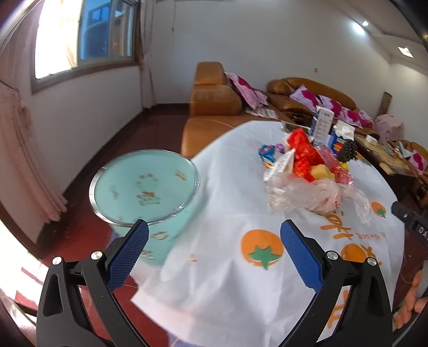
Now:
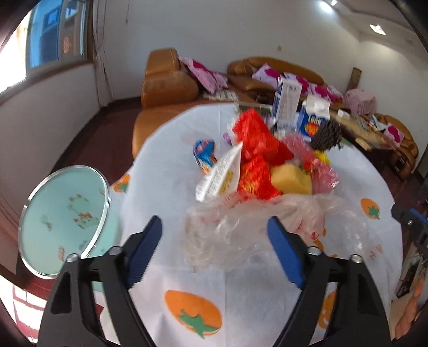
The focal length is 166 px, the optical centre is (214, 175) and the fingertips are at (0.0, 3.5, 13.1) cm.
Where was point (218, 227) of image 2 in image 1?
[288, 187]
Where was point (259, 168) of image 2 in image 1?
[304, 165]
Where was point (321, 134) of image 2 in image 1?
[343, 149]
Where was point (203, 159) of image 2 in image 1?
[267, 157]
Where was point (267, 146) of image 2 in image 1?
[309, 152]
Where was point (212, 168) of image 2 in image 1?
[274, 163]
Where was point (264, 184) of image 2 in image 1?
[307, 174]
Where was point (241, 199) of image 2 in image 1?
[296, 178]
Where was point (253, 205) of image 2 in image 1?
[303, 181]
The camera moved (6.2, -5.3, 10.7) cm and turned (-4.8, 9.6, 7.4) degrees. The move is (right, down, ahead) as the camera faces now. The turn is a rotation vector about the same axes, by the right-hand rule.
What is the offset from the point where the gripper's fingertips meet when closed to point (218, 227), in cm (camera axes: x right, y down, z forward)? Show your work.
Match in image 1: (288, 187)
Lens distortion: small
Corrected for the turn = (288, 187) rotated by (4.8, -9.6, -7.4) degrees = (257, 165)
Disparity in y = 165 - 227 = -62 px
Pixels from centre = 165 - 175 = -10 px
Depth = (focal length * move down - pixels from centre * move ahead) / disparity = (166 * (-5.3) - (-10) * 10.7) / (-62) = (-879.8 - (-107)) / (-62) = -772.8 / (-62) = 12.5 cm
Right of the camera: about 0.4 cm
Down from the camera: about 4.1 cm
Offset = (right, down, depth) - fingertips = (0.4, 4.1, 12.5) - (0.0, 3.5, 13.1) = (0.4, 0.6, -0.6) cm
Between the fingers? yes
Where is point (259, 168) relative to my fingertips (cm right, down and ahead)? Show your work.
Match in image 1: (304, 165)
Lens distortion: too large to triangulate
Depth by eye: about 18.4 cm
Right of the camera = (x - centre x) * depth / focal length = (259 - 214) * 18.4 / 166 = 5.0 cm
Down from the camera = (y - centre y) * depth / focal length = (168 - 175) * 18.4 / 166 = -0.8 cm
Offset = (right, down, depth) - fingertips = (5.0, -0.8, 18.4) - (0.0, 3.5, 13.1) = (5.0, -4.3, 5.3) cm
Between the fingers? no
